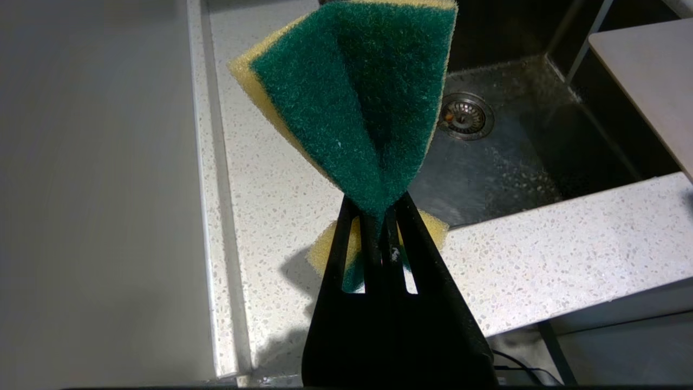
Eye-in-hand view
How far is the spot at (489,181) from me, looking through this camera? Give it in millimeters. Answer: 634 millimeters
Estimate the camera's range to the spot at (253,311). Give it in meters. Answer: 0.311 meters
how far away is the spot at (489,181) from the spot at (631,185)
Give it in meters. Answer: 0.268 meters
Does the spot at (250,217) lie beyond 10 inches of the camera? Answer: Yes
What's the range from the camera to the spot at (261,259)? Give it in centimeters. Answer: 33.1 centimeters
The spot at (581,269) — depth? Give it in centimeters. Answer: 32.7 centimeters
